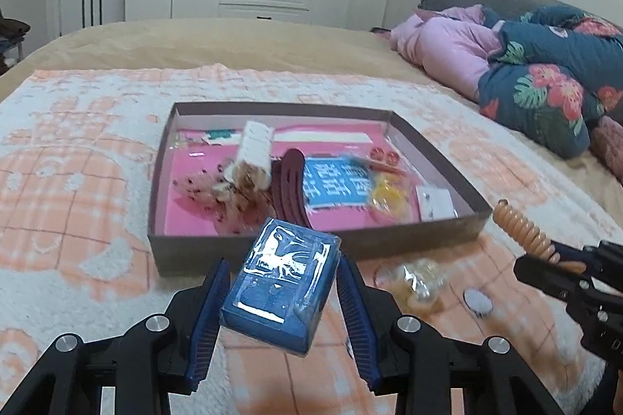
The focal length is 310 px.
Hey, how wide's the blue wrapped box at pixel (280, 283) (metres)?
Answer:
Close to 0.030 m.
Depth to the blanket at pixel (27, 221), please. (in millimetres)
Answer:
It's 210 mm away.
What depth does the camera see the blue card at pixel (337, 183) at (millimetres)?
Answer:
That's 317 mm.
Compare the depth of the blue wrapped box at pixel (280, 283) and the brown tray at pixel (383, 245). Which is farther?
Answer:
Farther: the brown tray
